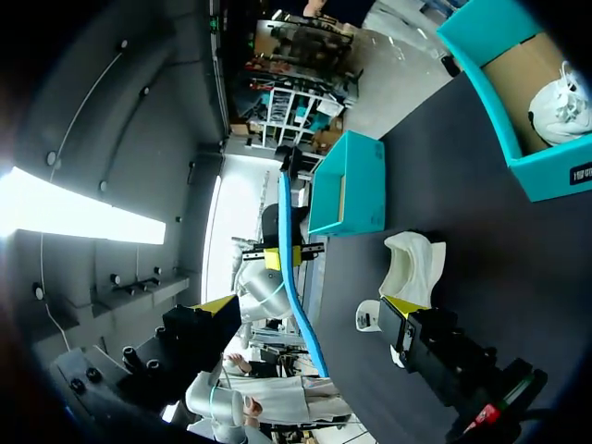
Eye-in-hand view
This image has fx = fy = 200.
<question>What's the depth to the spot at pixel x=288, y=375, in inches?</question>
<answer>Around 62.7 inches</answer>
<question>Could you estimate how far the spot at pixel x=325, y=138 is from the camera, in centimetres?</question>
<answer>Around 353.1 centimetres</answer>
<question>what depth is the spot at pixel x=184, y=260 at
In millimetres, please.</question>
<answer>Around 4280 millimetres</answer>
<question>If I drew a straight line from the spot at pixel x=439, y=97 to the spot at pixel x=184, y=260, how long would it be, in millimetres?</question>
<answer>Around 5498 millimetres</answer>
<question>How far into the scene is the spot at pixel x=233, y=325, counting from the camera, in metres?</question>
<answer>Around 0.089 metres</answer>
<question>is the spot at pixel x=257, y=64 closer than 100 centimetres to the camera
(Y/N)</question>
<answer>N</answer>
